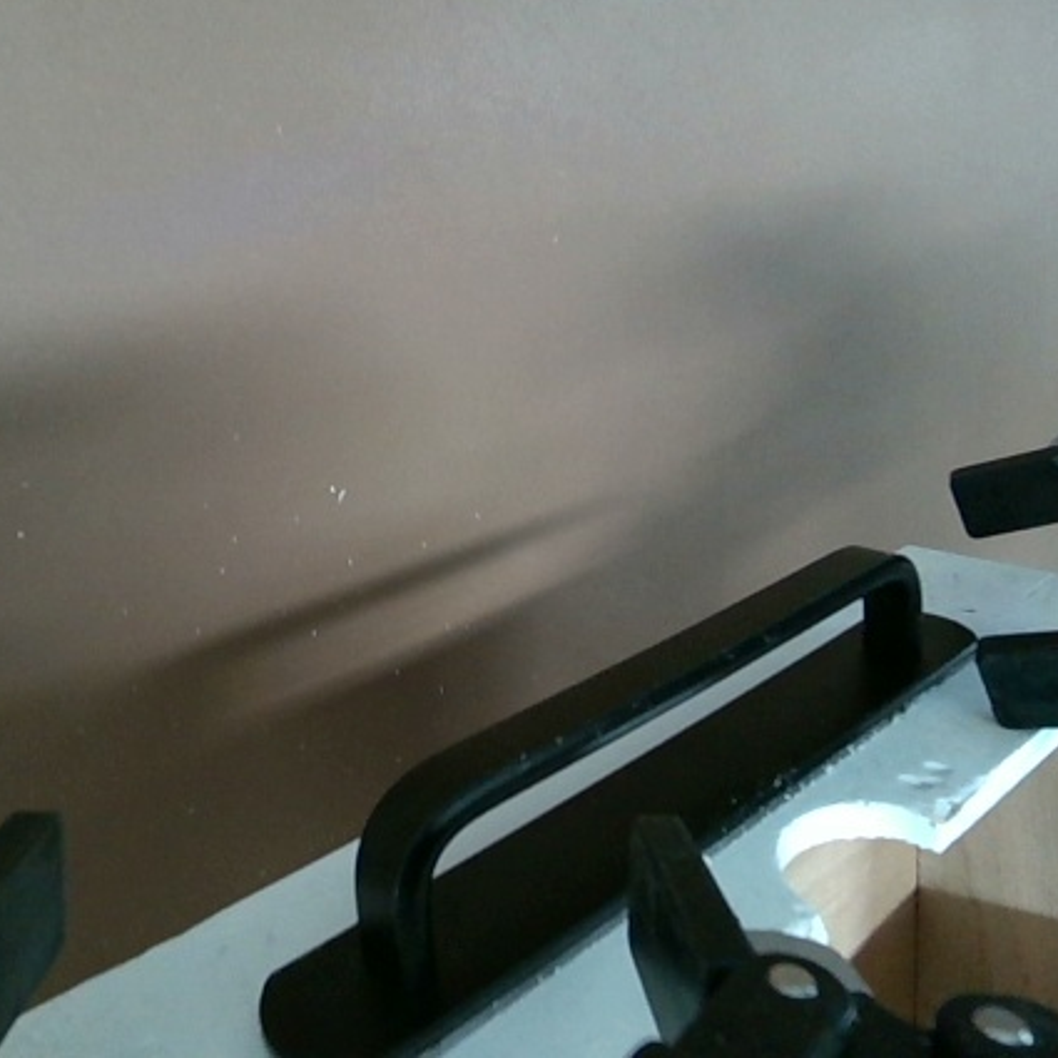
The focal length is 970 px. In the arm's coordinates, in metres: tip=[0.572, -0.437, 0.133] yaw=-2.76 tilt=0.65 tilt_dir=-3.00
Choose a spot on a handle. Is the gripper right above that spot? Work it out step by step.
Handle: at (533, 745)
Going straight down, the gripper lands at: (75, 600)
Error right in the picture ~ 0.048 m
Error up in the picture ~ -0.001 m
Picture right, in the arm's axes = (cos(yaw), sin(yaw)) = (cos(-2.76), sin(-2.76)) = (-0.928, -0.372)
Picture up, in the arm's axes = (-sin(yaw), cos(yaw)) = (0.372, -0.928)
Move = error right * picture right + error up * picture up = 0.048 * (-0.928, -0.372) + (-0.001) * (0.372, -0.928) = (-0.045, -0.017) m
Goal = tip + move = (0.572, -0.437) + (-0.045, -0.017) = (0.527, -0.454) m
Length of the move = sqrt((-0.045)**2 + (-0.017)**2) = 0.048 m
Lined up (within 0.02 m)? 0.048 >= 0.02, so no
